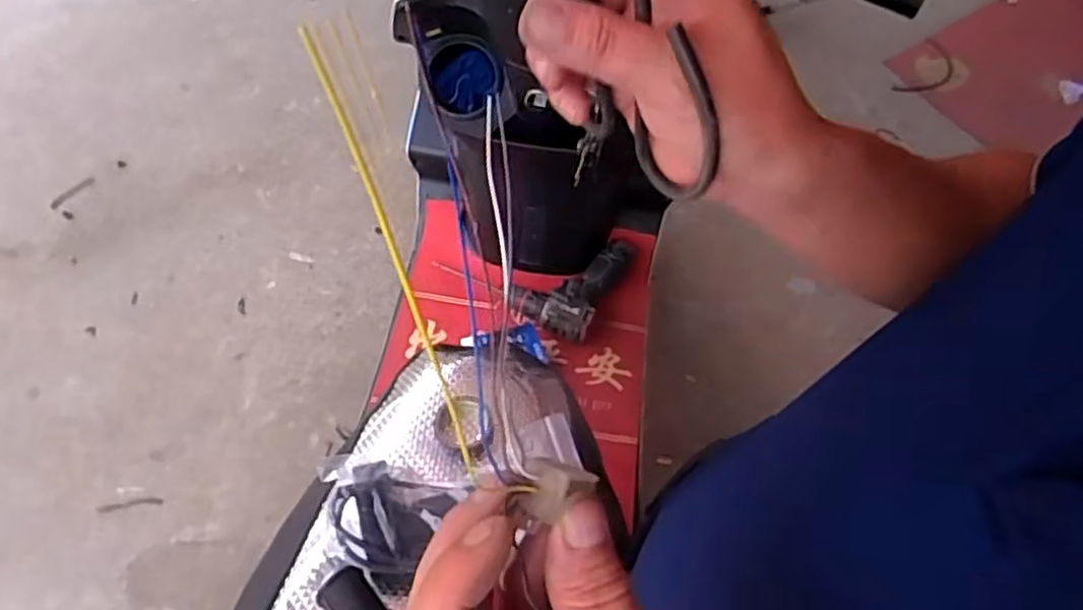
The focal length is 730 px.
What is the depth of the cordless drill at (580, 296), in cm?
120.0
